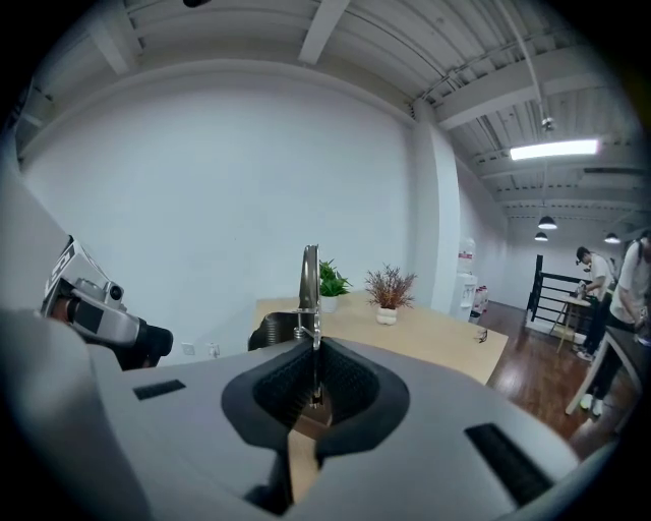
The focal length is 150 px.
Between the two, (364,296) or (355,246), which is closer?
(364,296)

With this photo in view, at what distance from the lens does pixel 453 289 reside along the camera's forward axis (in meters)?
1.405

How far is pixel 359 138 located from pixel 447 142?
3.848 feet

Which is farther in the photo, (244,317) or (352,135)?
(352,135)

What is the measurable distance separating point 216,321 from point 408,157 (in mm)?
2261

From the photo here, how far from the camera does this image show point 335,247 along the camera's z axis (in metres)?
1.122

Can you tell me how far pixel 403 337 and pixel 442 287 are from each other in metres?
1.173

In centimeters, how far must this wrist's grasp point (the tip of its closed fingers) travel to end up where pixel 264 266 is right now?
92.9

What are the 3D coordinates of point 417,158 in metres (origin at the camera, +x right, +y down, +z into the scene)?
(1.020, -1.122, 1.310)

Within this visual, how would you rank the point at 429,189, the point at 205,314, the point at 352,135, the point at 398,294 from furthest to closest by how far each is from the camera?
the point at 429,189 > the point at 352,135 > the point at 205,314 > the point at 398,294

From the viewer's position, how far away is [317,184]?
3.336 ft

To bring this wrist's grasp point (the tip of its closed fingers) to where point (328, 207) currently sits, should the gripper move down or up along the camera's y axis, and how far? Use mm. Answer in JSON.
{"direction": "up", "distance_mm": 452}

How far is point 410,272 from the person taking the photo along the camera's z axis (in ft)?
4.742

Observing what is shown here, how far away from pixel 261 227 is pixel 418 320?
104.1 centimetres

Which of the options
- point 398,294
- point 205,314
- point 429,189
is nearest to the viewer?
point 398,294

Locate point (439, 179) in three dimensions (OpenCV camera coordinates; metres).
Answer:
(1.138, -0.806, 1.171)

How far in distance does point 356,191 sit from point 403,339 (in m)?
1.053

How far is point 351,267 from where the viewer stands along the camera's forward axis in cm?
118.8

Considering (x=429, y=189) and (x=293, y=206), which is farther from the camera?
(x=429, y=189)

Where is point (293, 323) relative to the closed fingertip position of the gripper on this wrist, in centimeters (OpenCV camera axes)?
(-1.5, -0.6, 0.7)

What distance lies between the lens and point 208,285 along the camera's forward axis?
84.0cm

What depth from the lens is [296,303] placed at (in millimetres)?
923

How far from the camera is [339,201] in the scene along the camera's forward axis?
1091 mm

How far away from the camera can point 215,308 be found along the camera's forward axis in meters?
0.868

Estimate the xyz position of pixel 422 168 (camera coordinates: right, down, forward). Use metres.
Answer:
(1.036, -0.976, 1.281)

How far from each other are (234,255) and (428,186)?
1.791 metres

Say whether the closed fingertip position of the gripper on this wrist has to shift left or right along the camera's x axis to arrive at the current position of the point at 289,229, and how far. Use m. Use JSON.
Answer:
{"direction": "left", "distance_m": 0.210}
